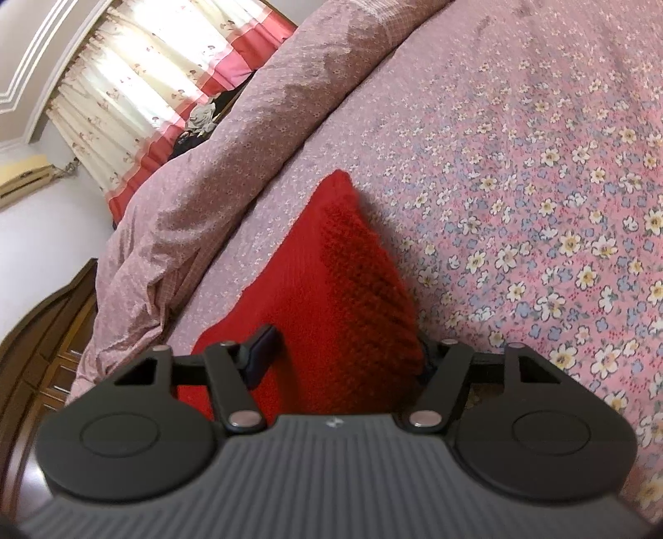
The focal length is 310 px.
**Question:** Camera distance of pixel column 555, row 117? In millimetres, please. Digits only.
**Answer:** 134

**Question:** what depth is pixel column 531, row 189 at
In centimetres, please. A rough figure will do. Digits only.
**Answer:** 13

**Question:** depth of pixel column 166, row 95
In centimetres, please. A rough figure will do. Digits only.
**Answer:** 218

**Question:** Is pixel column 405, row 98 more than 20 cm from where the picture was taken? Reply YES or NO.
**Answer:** YES

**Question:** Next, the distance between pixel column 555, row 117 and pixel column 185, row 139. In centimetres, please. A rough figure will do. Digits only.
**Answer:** 255

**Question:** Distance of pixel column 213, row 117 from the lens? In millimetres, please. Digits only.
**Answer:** 2071

